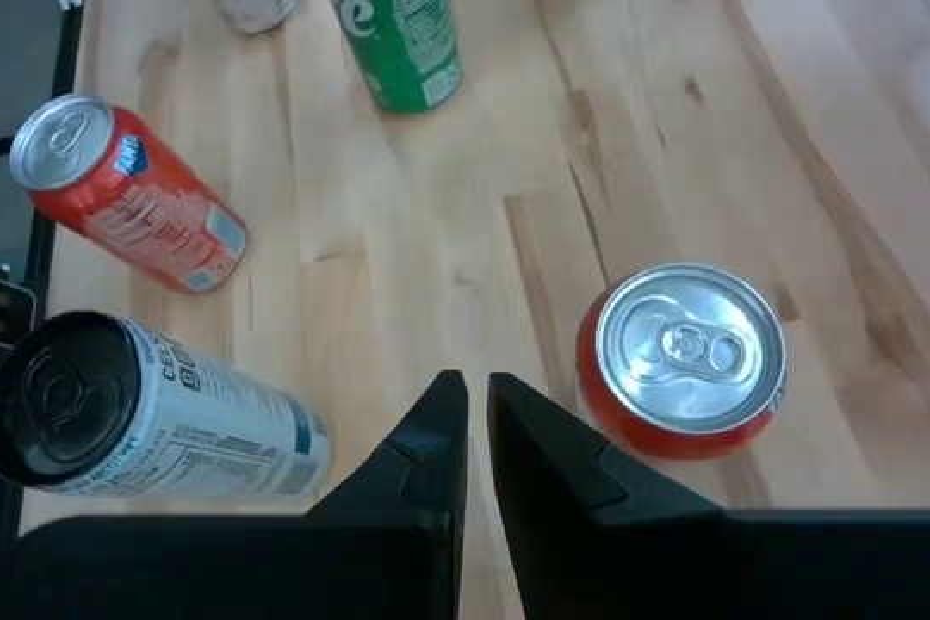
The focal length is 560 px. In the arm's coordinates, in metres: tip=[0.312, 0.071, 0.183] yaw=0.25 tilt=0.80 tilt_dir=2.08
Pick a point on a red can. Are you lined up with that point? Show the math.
Red can: at (682, 364)
Going straight down, the gripper lands at: (557, 492)
Offset right in the picture ~ 0.046 m
Offset up in the picture ~ 0.024 m
Picture right, in the arm's axes = (cos(yaw), sin(yaw)) = (cos(0.25), sin(0.25)) = (0.969, 0.247)
Picture up, in the arm's axes = (-sin(yaw), cos(yaw)) = (-0.247, 0.969)
Move = offset right * picture right + offset up * picture up = 0.046 * (0.969, 0.247) + 0.024 * (-0.247, 0.969) = (0.039, 0.035) m
New position = tip + move = (0.312, 0.071) + (0.039, 0.035) = (0.351, 0.106) m
Length of the move = sqrt(0.039**2 + 0.035**2) = 0.052 m
Lined up (within 0.02 m)? 0.052 >= 0.02, so no
